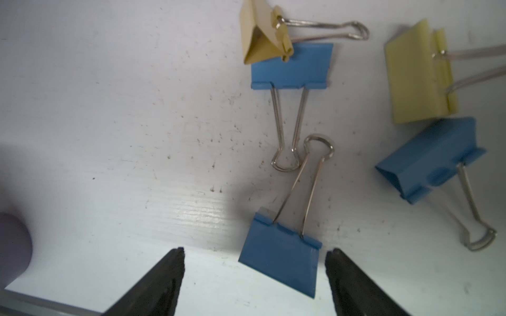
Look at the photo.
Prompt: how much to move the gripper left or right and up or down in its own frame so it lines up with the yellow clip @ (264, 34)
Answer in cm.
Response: 0.5 centimetres to the right and 9.9 centimetres up

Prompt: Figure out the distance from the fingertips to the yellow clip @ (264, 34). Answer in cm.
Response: 10.9 centimetres

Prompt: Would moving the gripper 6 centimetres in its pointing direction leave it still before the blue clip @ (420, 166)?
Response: no

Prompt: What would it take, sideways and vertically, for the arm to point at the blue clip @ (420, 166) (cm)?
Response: 9.9 centimetres to the right and 3.5 centimetres up

